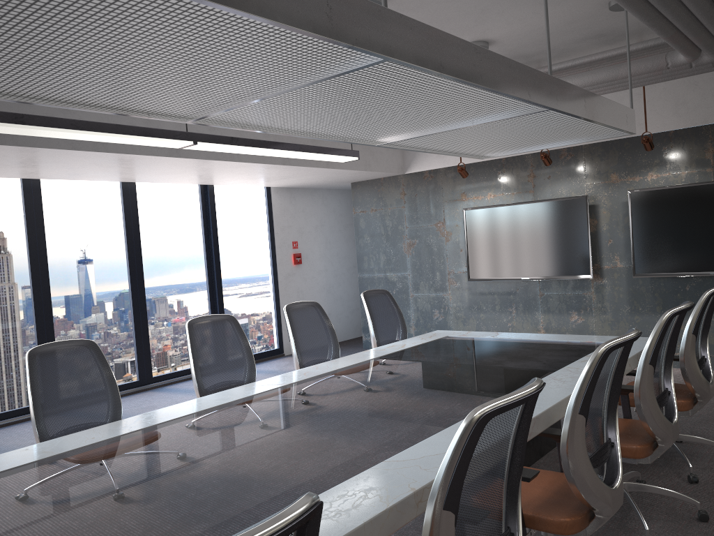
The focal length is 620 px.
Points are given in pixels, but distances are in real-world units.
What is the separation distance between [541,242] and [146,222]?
4878mm

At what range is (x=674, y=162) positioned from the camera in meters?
6.54

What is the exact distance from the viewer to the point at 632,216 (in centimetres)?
673

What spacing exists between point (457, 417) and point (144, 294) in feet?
18.9

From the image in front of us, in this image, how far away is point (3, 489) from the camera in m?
2.37

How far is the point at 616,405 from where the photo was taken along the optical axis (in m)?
2.62

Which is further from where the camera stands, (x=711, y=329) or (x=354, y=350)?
(x=354, y=350)

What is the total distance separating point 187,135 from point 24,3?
120 inches

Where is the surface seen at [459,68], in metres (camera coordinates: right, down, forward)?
(0.47, -0.91, 2.82)

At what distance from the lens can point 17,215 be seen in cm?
661

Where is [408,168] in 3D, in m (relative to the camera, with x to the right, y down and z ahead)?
(0.72, -1.40, 8.70)

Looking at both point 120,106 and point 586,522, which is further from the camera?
point 120,106

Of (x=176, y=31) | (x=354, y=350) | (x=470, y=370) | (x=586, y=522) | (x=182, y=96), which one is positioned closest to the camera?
(x=176, y=31)

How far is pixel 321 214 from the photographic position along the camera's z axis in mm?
10117

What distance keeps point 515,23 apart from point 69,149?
387 cm

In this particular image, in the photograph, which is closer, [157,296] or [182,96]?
[182,96]

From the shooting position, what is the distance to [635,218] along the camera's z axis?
6710mm

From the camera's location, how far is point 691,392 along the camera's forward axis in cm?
387

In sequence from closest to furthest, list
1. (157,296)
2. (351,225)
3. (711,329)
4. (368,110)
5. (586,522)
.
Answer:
(586,522) → (368,110) → (711,329) → (157,296) → (351,225)

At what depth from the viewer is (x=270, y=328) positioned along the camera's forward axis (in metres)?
9.23

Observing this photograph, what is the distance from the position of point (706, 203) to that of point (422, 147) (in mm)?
3319

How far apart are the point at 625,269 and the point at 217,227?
206 inches

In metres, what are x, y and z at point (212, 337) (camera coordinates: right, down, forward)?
(-1.00, 0.48, 4.26)
